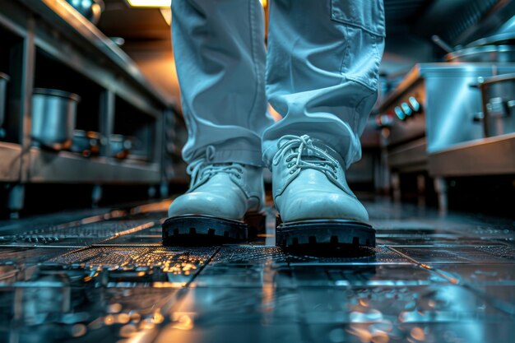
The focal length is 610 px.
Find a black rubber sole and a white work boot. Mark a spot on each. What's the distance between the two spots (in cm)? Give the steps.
Black rubber sole: at (211, 229), depth ≈ 76.9 cm
White work boot: at (316, 197), depth ≈ 71.6 cm
Offset across the image ≈ 13.4 cm
Depth offset = 76.9 - 71.6 = 5.3 cm
Straight-line distance = sqrt(offset across the image^2 + depth offset^2) = sqrt(13.4^2 + 5.3^2) = 14.4 cm
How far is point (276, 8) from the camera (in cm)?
79.9
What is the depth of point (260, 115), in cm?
90.4
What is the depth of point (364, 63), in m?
0.790
